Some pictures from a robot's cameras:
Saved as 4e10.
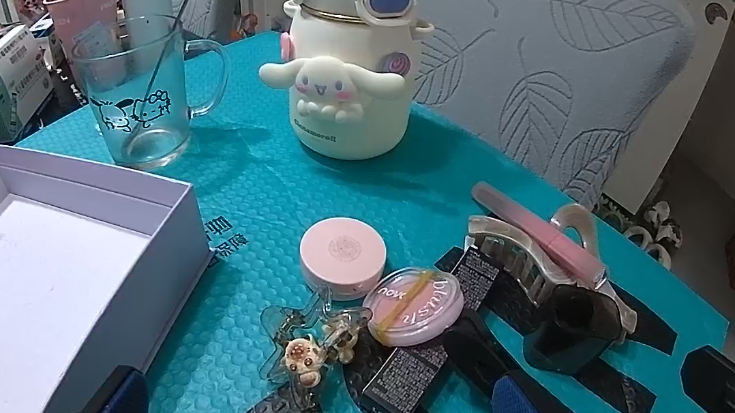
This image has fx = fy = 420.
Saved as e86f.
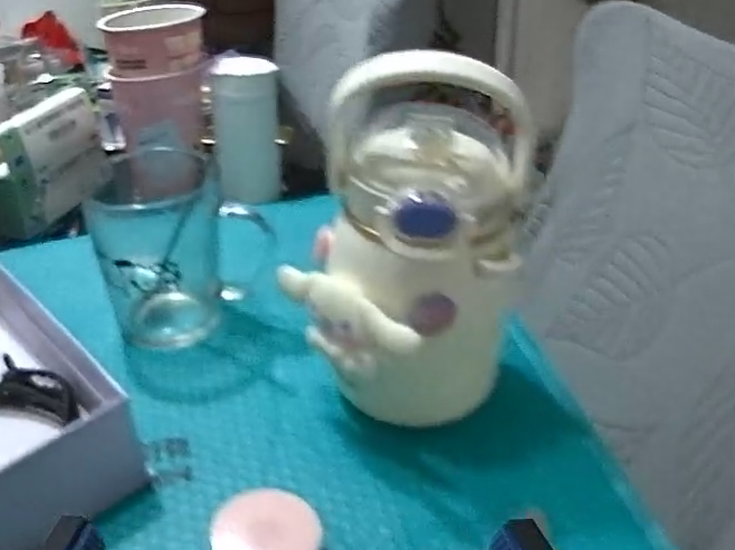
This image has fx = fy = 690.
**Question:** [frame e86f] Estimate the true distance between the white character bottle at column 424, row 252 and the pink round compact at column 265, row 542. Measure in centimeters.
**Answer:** 14.6 cm.

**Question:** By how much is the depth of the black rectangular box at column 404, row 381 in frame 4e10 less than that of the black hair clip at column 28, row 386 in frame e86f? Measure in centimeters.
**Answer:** 20.1 cm.

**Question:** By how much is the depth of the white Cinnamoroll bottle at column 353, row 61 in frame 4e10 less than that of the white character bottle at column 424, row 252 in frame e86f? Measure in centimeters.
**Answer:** 4.3 cm.

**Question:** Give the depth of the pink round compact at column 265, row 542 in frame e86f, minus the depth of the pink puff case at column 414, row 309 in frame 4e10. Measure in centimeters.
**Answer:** 9.3 cm.

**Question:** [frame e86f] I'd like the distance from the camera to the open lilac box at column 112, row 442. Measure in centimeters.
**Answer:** 32.7 cm.

